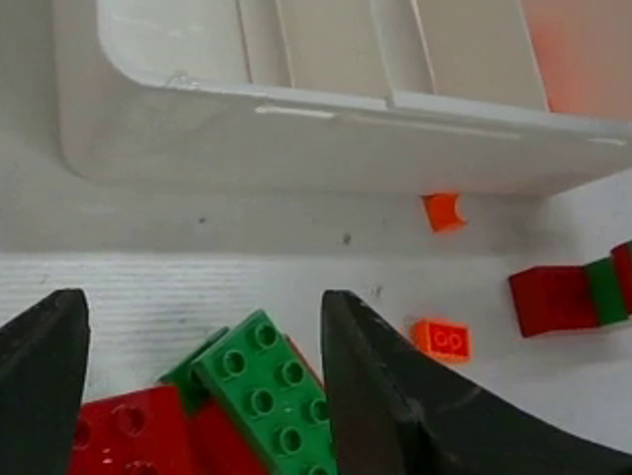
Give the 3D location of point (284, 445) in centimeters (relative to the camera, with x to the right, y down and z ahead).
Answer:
(-1.1, 6.8, 25.9)

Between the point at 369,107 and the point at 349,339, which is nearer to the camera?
the point at 349,339

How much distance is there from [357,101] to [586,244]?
0.753ft

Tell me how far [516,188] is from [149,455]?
24.9cm

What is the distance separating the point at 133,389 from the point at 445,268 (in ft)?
0.541

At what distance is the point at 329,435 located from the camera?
274 millimetres

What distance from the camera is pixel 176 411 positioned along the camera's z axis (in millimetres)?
231

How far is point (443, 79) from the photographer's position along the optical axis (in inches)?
15.81

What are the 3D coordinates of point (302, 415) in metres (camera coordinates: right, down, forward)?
(-0.005, 0.061, 0.271)

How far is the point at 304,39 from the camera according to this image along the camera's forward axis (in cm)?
34.8

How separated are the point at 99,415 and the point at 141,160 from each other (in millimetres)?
101

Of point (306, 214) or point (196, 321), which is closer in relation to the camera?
point (196, 321)

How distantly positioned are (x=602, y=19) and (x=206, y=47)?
21.3 centimetres

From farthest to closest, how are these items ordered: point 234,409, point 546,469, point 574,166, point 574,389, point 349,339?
point 574,389
point 574,166
point 234,409
point 349,339
point 546,469

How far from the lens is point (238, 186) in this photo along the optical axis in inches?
12.96

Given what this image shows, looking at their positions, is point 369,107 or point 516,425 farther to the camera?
point 369,107

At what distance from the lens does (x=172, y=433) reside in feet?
0.745

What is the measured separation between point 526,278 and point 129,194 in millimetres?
197

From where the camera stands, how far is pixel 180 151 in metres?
0.276

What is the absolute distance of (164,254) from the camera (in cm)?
30.5

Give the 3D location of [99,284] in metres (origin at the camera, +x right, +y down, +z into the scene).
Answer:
(-0.081, 0.018, 0.287)

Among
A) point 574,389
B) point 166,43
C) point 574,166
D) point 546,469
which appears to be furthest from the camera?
point 574,389

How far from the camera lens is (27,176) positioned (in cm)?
28.4
